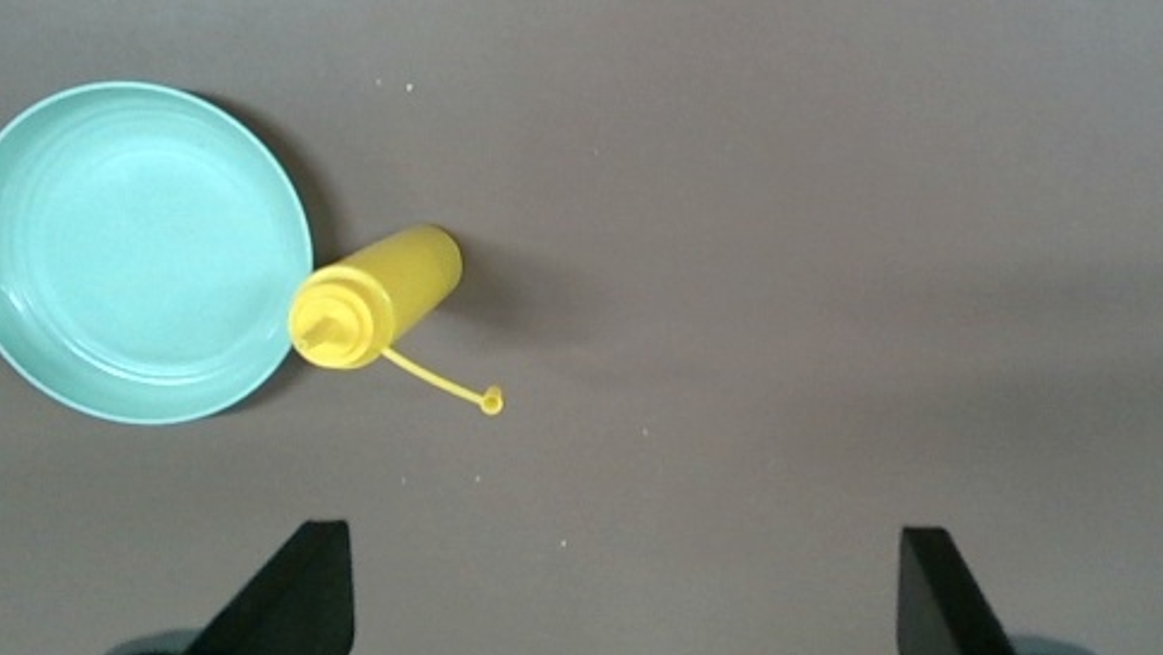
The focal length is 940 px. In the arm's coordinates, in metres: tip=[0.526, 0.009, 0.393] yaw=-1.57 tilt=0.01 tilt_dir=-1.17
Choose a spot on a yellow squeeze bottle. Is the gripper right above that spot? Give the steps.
Yellow squeeze bottle: at (372, 294)
Where the gripper would land: (665, 235)
Error right in the picture ≈ -0.129 m
Error up in the picture ≈ -0.006 m
Picture right, in the arm's axes = (cos(yaw), sin(yaw)) = (cos(-1.57), sin(-1.57)) = (0.001, -1.000)
Picture up, in the arm's axes = (-sin(yaw), cos(yaw)) = (1.000, 0.001)
Move = error right * picture right + error up * picture up = -0.129 * (0.001, -1.000) + (-0.006) * (1.000, 0.001) = (-0.006, 0.129) m
Goal = tip + move = (0.526, 0.009) + (-0.006, 0.129) = (0.520, 0.138) m
Length of the move = sqrt((-0.006)^2 + 0.129^2) = 0.129 m
Lined up (within 0.02 m)? 0.129 >= 0.02, so no
